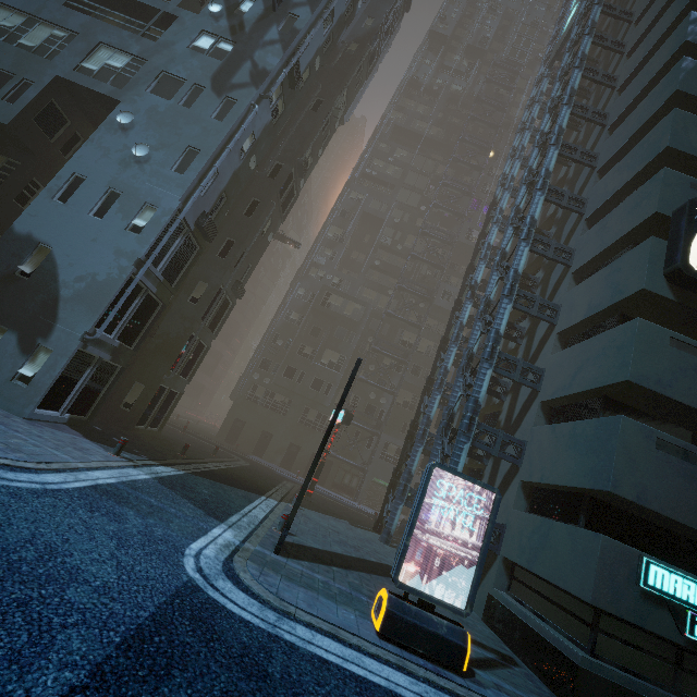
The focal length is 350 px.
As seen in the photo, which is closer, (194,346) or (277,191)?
(194,346)

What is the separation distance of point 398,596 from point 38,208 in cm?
1661

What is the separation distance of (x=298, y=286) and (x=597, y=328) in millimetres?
31396

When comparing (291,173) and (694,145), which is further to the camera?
(291,173)

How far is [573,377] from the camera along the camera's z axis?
38.4 ft

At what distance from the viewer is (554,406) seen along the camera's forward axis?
1294 cm

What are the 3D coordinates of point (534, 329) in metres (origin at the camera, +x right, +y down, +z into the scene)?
(8.60, -0.88, 16.14)

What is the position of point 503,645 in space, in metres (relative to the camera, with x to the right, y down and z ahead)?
(4.19, 8.02, 9.41)

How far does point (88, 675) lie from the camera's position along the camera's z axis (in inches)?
125

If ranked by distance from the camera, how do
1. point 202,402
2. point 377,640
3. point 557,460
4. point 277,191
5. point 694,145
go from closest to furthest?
point 377,640 < point 557,460 < point 694,145 < point 277,191 < point 202,402

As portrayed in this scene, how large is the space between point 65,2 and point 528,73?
60.7m

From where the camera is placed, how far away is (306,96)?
22734mm

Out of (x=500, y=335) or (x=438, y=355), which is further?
(x=438, y=355)

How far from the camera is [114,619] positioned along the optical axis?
159 inches

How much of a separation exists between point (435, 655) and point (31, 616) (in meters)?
6.33

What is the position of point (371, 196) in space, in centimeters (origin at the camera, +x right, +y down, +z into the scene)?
(295, -1917, 4397)

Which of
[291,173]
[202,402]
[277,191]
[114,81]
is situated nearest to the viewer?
[114,81]

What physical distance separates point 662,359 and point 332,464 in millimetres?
28987

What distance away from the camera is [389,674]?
548 centimetres

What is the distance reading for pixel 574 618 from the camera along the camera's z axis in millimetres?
8383

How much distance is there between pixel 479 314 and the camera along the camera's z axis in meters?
17.0

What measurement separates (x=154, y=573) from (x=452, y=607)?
5.50 meters

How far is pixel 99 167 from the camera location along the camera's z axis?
13.2 metres
